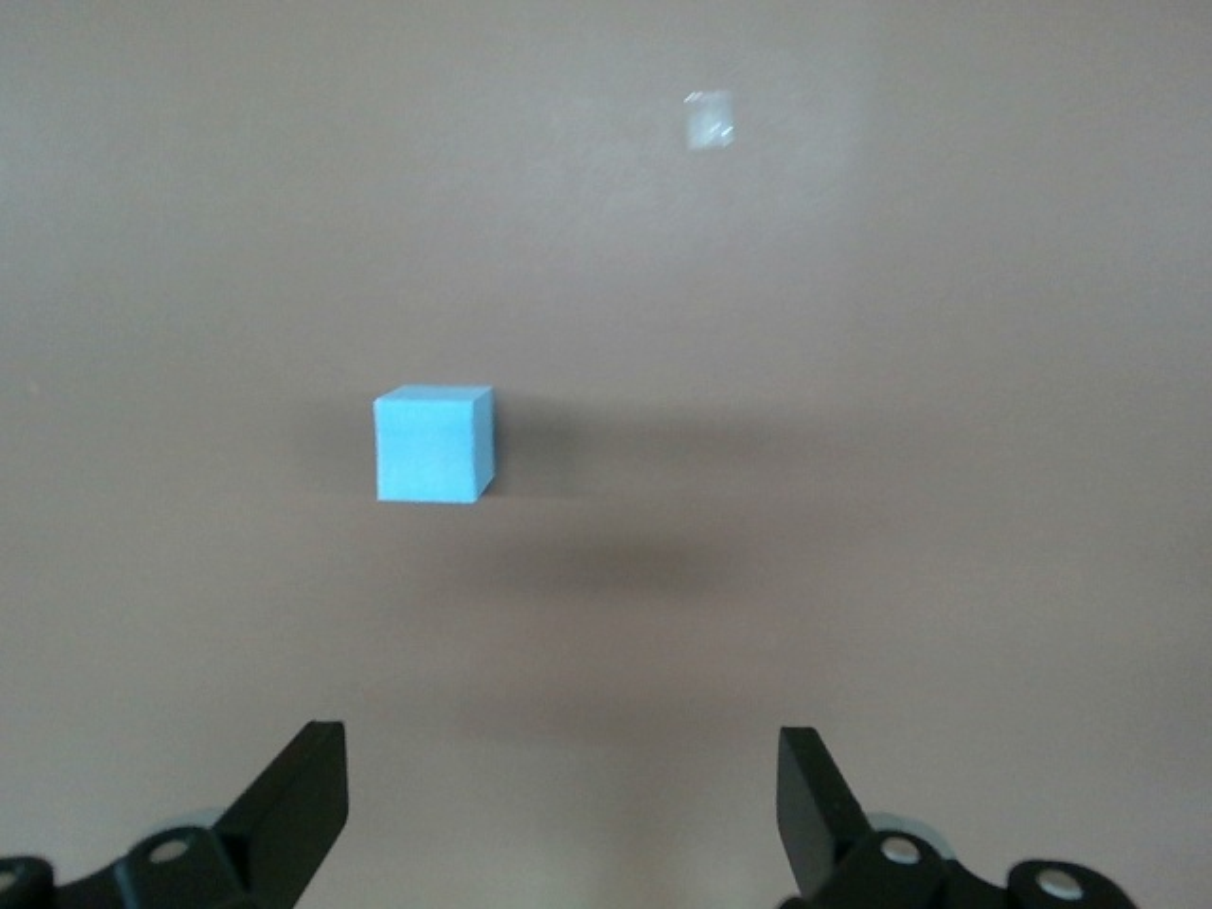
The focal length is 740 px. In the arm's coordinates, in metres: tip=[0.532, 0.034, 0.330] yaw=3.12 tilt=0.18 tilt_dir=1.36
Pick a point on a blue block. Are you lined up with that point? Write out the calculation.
Blue block: at (430, 427)
Spot straight below the gripper: (612, 424)
Gap right in the image ~ -0.100 m
Gap up in the image ~ 0.016 m
Image right, in the arm's axes = (cos(yaw), sin(yaw)) = (cos(3.12), sin(3.12)) = (-1.000, 0.022)
Image up, in the arm's axes = (-sin(yaw), cos(yaw)) = (-0.022, -1.000)
Move = gap right * image right + gap up * image up = -0.100 * (-1.000, 0.022) + 0.016 * (-0.022, -1.000) = (0.100, -0.018) m
New position = tip + move = (0.532, 0.034) + (0.100, -0.018) = (0.632, 0.016) m
Length of the move = sqrt(0.100**2 + (-0.018)**2) = 0.102 m
Lined up (within 0.02 m)? 0.102 >= 0.02, so no
